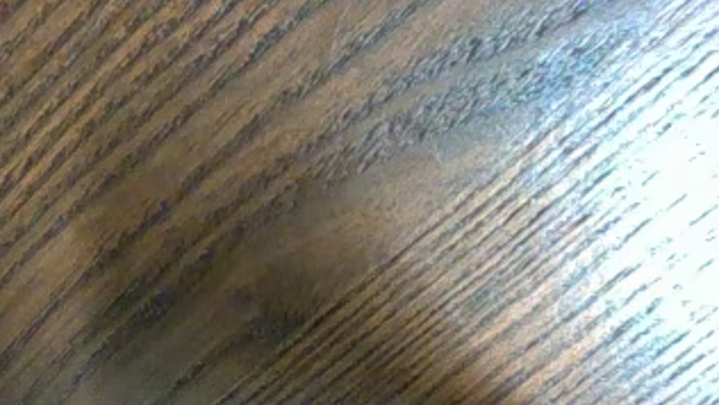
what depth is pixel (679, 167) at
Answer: 9.6 centimeters
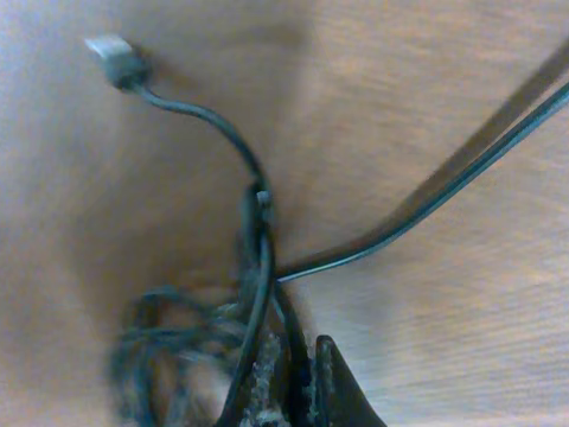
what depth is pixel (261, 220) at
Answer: 13.7 centimeters
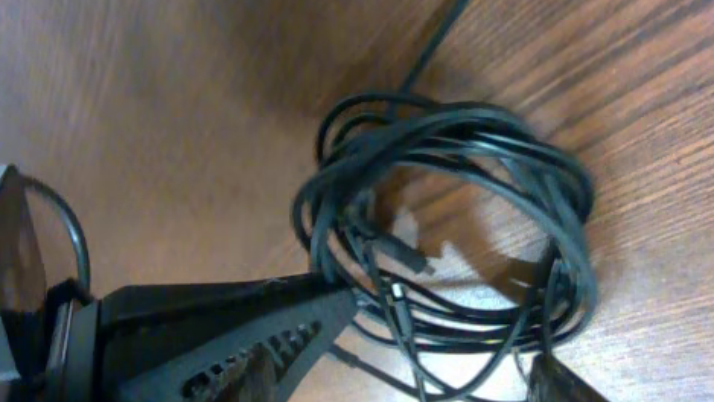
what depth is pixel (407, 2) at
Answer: 15.9 centimeters
